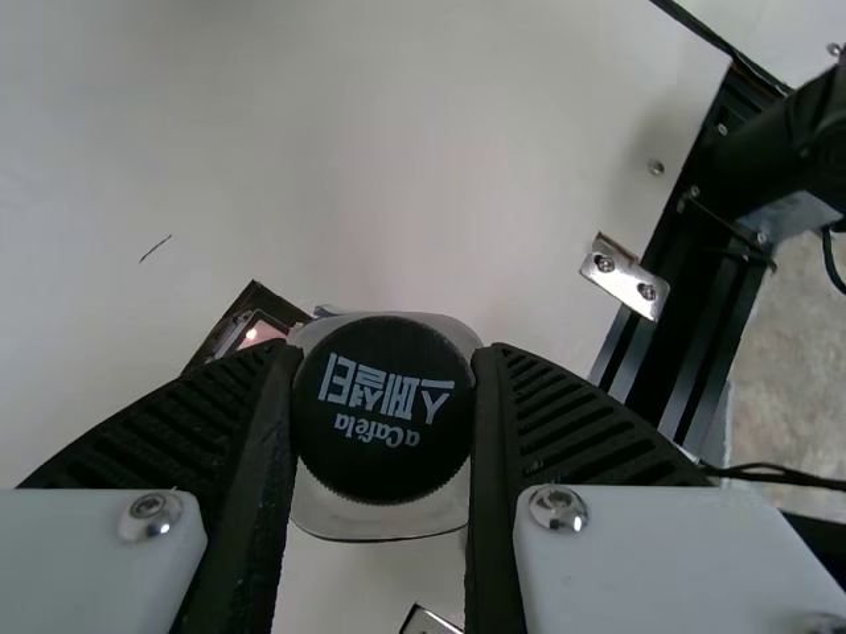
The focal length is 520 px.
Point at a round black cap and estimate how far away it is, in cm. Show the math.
Pixel: (384, 388)
Opposite edges: (376, 504), (386, 316)
Size in the image = √((386 − 376)² + (504 − 316)²) = 188 px
Actual size ≈ 3.9 cm
Depth = focal length × actual size / size in the image = 520 × 3.9 / 188 = 10.8 cm
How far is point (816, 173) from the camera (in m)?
0.32
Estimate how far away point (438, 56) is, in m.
0.38
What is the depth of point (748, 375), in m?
1.08
